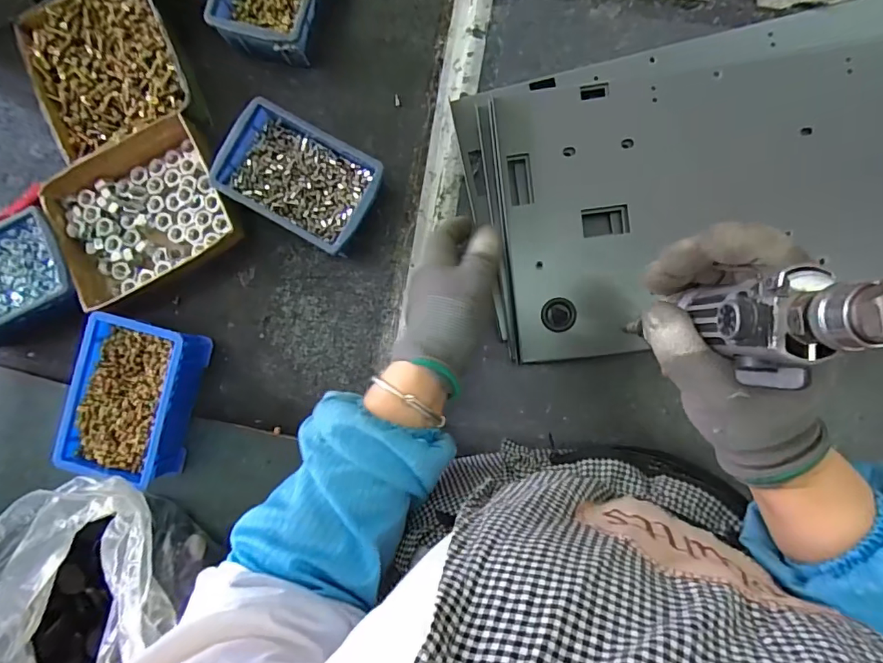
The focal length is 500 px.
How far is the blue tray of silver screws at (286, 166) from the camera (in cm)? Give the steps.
Edge pixels: (227, 135), (366, 214)
True size ≈ 15.3 cm
Size in pixels = sqrt((366 - 227)^2 + (214 - 135)^2) = 160 px
Depth = focal length * true size / size in pixels = 500 * 15.3 / 160 = 47.8 cm
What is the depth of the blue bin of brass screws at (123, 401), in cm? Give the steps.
Edge pixels: (143, 322), (103, 475)
True size ≈ 14.9 cm
Size in pixels = sqrt((143 - 103)^2 + (475 - 322)^2) = 158 px
Depth = focal length * true size / size in pixels = 500 * 14.9 / 158 = 47.2 cm
